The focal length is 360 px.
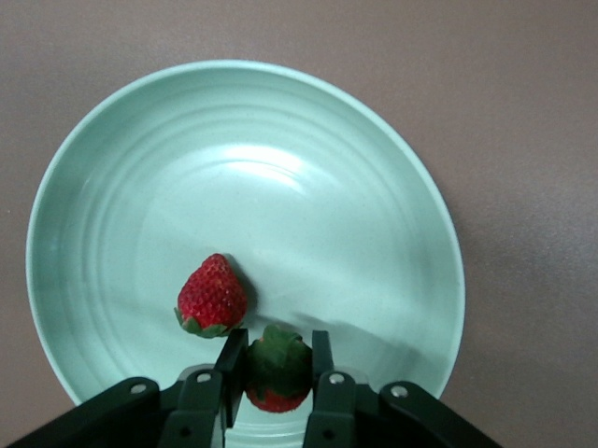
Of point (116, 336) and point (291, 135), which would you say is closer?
point (291, 135)

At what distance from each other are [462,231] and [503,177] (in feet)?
0.094

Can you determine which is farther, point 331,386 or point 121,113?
point 121,113

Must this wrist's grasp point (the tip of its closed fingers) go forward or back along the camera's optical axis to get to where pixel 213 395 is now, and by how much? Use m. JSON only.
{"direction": "back", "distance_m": 0.057}

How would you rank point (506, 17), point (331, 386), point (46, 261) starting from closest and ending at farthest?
point (331, 386)
point (506, 17)
point (46, 261)

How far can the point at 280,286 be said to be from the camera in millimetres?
176

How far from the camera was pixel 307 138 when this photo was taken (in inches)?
6.29

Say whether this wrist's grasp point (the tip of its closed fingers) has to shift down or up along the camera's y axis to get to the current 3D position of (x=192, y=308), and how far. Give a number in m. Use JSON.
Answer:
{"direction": "up", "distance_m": 0.027}

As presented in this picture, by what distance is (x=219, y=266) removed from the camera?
0.166 m

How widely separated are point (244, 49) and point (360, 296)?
127mm

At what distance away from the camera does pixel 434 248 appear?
150 millimetres

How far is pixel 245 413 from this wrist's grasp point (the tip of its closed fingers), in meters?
0.044

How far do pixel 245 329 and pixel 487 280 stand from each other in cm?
11.2

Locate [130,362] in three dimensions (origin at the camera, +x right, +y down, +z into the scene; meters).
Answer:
(-0.090, 0.071, 0.189)

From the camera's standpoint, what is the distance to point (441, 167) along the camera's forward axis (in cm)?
16.1

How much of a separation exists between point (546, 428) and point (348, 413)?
0.443 ft

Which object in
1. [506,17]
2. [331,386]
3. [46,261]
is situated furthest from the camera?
[46,261]

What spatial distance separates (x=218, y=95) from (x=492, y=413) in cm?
19.6

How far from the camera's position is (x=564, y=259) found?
15.9 centimetres

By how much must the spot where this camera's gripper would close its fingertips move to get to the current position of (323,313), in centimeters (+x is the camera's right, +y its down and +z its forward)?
(2.1, -2.1, 1.0)

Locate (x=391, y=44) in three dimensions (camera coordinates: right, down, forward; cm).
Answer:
(3.9, -8.0, 15.7)

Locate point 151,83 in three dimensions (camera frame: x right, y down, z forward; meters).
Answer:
(-0.063, -0.060, 0.150)

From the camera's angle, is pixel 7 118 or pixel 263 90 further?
pixel 7 118

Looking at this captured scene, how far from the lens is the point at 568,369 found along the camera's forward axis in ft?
0.543

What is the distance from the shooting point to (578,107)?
0.150 metres

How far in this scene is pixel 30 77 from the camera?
0.603 feet

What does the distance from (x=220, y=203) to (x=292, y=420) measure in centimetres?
11.4
